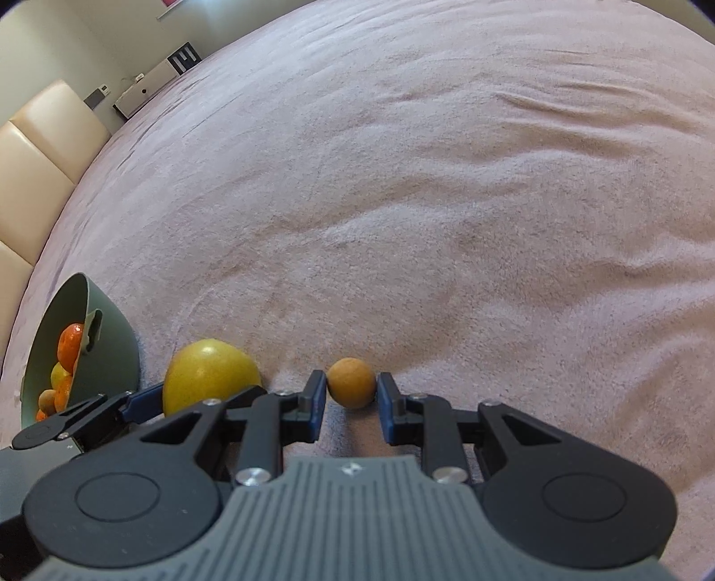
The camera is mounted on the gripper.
Which of the spot at column 115, row 141 or the small tan round fruit at column 351, row 388 is the shorter distance from the camera? Tell me briefly.
=> The small tan round fruit at column 351, row 388, it seems.
How far does the small tan round fruit at column 351, row 388 sit from the spot at column 281, row 65, in inches? Tell me briefly.
=> 25.2 inches or so.
depth from camera for the spot at column 260, row 321
[inches] Tell me briefly.
=> Roughly 8.8 inches from the viewpoint.
